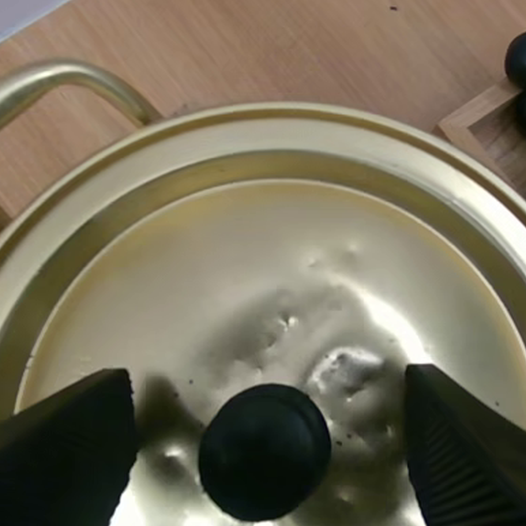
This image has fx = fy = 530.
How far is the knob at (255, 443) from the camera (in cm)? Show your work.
Real size ≈ 2.4 cm
Opposite edges: (220, 409), (308, 496)
Apparent size = √((308 - 220)² + (496 - 409)²) = 124 px
Depth = focal length · real size / apparent size = 530 · 2.4 / 124 = 10.3 cm
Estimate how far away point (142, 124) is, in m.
0.14
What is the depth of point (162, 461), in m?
0.12
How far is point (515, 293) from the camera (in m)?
0.14
